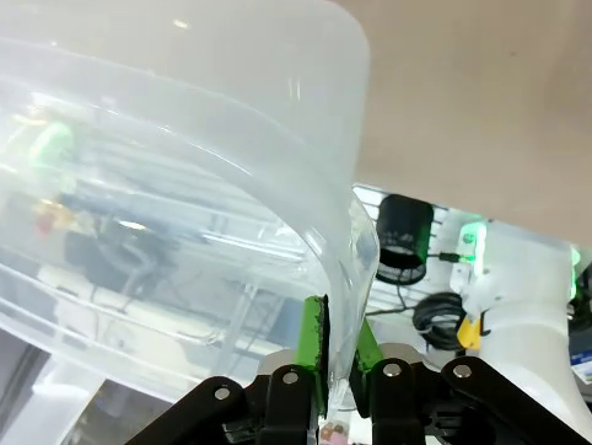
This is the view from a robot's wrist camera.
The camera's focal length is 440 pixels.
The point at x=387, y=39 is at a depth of 0.30 m.
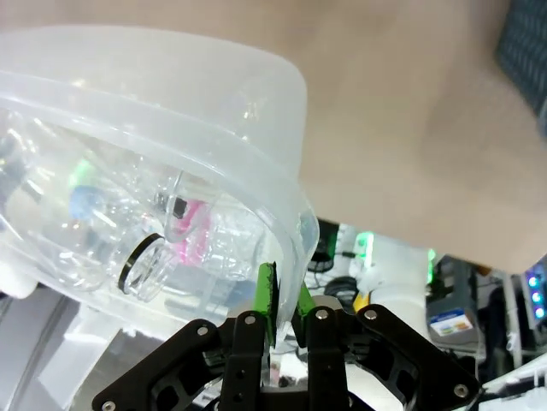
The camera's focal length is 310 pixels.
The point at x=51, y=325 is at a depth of 2.38 m.
